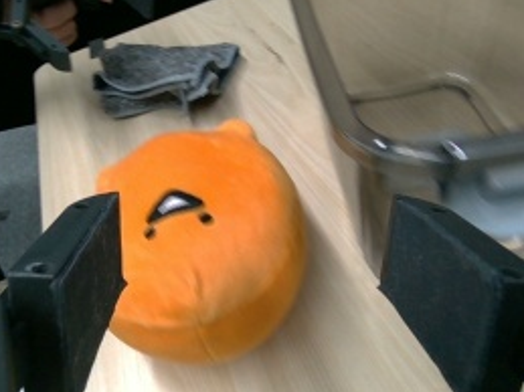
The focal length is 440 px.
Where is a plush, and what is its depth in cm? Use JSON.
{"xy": [211, 211], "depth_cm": 20.4}
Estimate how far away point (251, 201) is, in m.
0.212
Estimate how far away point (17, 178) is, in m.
1.558
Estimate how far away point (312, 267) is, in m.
0.283
